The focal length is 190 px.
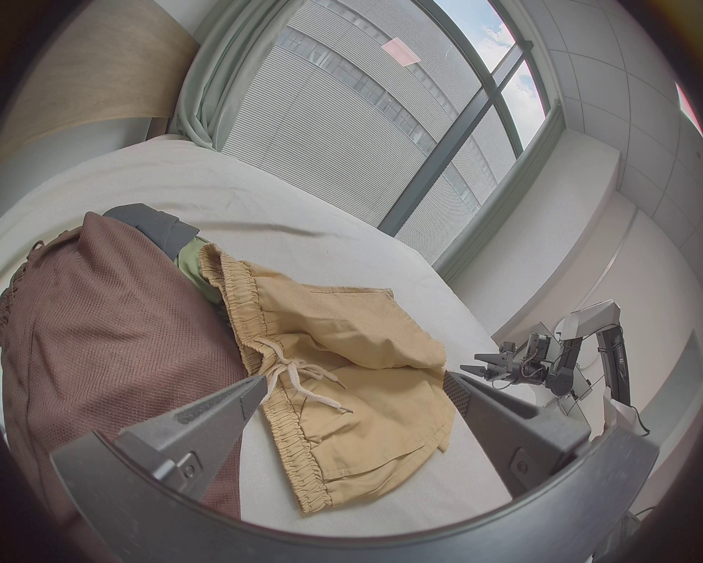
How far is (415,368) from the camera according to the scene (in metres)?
0.315

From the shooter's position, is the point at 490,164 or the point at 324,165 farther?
the point at 490,164

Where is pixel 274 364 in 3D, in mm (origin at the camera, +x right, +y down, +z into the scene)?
(-77, 84, 175)

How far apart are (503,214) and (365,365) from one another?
223.9 centimetres

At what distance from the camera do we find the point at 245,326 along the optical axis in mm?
166

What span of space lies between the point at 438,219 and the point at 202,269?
175.5 cm

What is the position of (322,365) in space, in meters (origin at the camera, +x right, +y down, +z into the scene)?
(-0.035, 0.108, 0.232)

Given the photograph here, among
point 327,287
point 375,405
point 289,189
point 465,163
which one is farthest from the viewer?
point 465,163

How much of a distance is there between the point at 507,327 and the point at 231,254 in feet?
7.914

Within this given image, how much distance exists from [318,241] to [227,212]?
0.860 feet

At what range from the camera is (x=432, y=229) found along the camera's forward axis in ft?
5.243

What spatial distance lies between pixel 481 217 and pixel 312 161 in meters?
1.572

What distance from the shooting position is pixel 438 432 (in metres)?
0.237

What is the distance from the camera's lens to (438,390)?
33.0 cm

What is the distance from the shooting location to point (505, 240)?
1.637 meters

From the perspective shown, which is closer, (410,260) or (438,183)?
(410,260)

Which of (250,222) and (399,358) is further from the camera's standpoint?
(250,222)

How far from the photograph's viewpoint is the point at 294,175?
105.9 cm

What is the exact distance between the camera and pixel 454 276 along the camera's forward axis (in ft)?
6.410

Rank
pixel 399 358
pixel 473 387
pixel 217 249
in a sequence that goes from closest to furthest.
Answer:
pixel 473 387, pixel 217 249, pixel 399 358

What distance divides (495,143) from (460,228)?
89.6 cm

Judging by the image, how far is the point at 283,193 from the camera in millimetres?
738

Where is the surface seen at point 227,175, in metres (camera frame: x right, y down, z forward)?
(-0.438, -0.381, 0.553)
